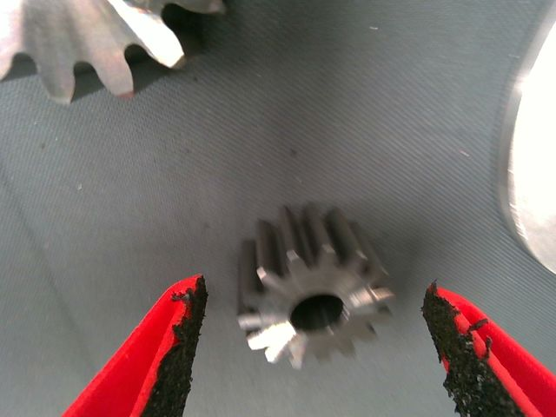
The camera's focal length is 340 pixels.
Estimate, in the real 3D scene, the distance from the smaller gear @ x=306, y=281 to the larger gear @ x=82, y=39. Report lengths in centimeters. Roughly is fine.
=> 7cm
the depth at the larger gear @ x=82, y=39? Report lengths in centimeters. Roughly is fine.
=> 5cm
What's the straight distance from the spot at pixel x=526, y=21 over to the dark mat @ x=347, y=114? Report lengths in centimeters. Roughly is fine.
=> 5cm
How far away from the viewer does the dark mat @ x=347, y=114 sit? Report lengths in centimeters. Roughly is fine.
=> 9cm
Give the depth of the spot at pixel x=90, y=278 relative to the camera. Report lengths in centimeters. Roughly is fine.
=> 11cm
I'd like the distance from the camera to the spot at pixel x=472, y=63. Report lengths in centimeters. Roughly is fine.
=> 9cm
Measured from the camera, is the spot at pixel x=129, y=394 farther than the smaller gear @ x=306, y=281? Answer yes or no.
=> no
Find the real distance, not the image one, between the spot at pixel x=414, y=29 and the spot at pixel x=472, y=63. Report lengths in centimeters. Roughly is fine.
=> 2cm
